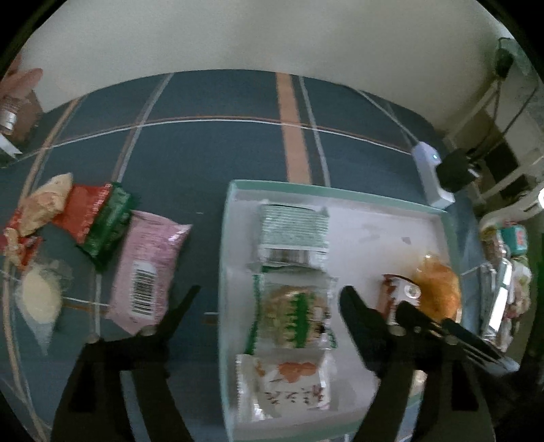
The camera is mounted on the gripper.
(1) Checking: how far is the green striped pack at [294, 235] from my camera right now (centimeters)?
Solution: 16.8
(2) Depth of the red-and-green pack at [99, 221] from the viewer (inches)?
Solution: 5.6
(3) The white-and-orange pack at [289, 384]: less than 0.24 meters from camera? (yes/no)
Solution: yes
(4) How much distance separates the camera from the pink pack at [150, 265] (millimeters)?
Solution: 135
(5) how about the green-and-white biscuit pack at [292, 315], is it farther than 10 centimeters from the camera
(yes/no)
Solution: yes
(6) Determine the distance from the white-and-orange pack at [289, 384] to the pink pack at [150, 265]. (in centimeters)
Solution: 14.1
